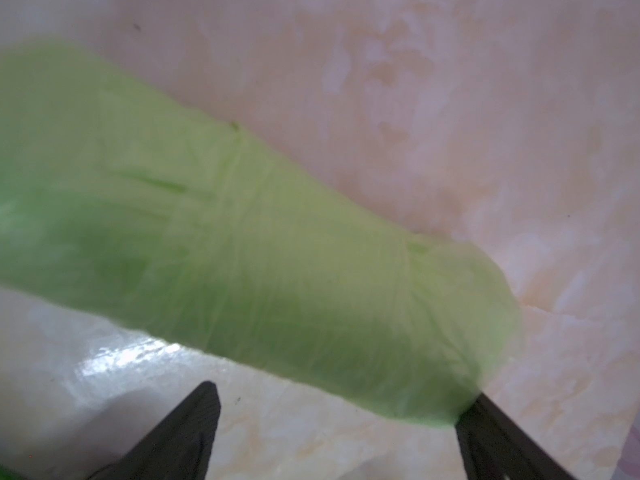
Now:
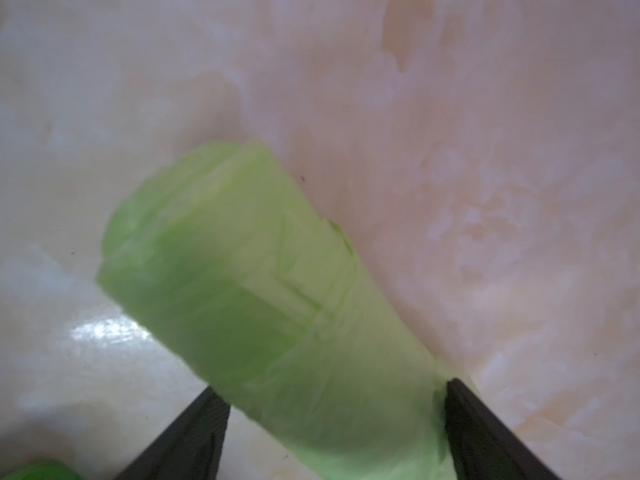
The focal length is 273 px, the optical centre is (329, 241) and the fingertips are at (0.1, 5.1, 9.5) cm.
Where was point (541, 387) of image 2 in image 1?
[516, 268]
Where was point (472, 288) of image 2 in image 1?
[401, 150]
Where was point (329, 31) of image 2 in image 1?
out of view
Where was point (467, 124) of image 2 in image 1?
out of view
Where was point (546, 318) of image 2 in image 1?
[499, 180]
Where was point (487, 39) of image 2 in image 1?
out of view
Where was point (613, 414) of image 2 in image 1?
[604, 287]
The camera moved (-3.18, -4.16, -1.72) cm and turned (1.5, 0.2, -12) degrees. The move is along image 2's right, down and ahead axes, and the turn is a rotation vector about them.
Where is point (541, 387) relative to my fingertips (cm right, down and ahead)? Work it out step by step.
In image 1: (516, 268)
Lens distortion: small, but non-square pixels can throw off triangulation
Estimated depth ≈ 15.3 cm
Right of the camera ≈ 11.9 cm
Down from the camera ≈ 7.7 cm
Offset = (right, down, depth) - fingertips = (11.9, 7.7, 15.3) - (0.1, 5.1, 9.5) = (11.8, 2.6, 5.8) cm
Between the fingers? no
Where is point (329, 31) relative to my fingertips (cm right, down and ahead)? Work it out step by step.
In image 1: out of view, so can't triangulate
Estimated depth ≈ 8.2 cm
Right of the camera ≈ 0.0 cm
Down from the camera ≈ -5.9 cm
Offset = (right, down, depth) - fingertips = (0.0, -5.9, 8.2) - (0.1, 5.1, 9.5) = (-0.1, -11.0, -1.3) cm
Between the fingers? no
